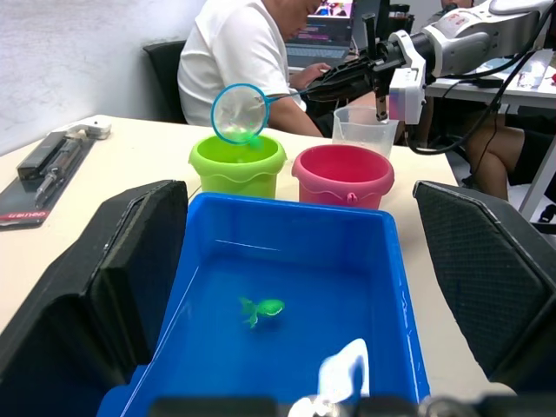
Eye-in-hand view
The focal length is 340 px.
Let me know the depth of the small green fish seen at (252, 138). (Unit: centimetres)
42.4
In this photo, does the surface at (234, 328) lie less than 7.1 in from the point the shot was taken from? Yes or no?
no
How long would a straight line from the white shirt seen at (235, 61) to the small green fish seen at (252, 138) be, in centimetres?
50.7
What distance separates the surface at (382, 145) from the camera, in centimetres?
41.1
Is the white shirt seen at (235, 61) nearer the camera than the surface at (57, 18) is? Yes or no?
no
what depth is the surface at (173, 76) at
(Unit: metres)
0.966
